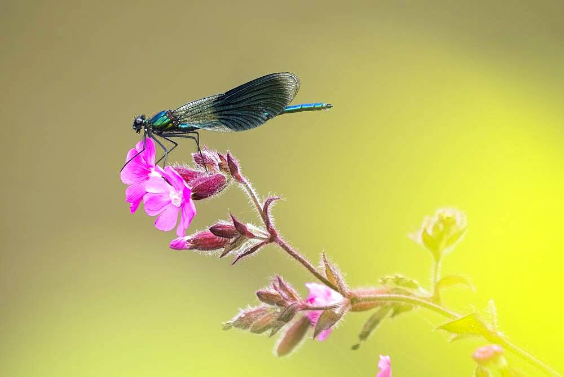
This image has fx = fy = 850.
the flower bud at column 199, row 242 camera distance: 20 centimetres.
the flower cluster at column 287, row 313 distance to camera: 19 centimetres.
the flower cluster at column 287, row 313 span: 3 centimetres.
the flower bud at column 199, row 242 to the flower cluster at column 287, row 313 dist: 3 centimetres.
